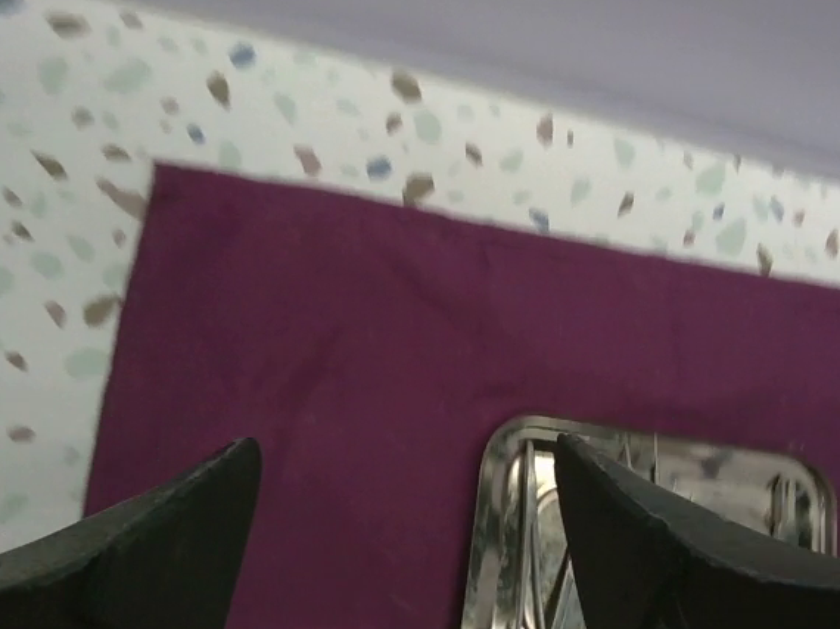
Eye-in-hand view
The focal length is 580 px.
Where is the steel tray at pixel <478, 579> left-right relative to the gripper fingers, and how far in cm?
right 2.9
What side-to-side motion aligns the claw with the maroon cloth at pixel <401, 314> in cm?
left 1.2
Distance from the jaw tips to the maroon cloth at pixel <401, 314> along the approach axis in cm? Digits only.
15.1
Would the hand remain short of the steel tray at pixel <478, 579> following a 5 cm forward move along its axis? (yes/no)
No.
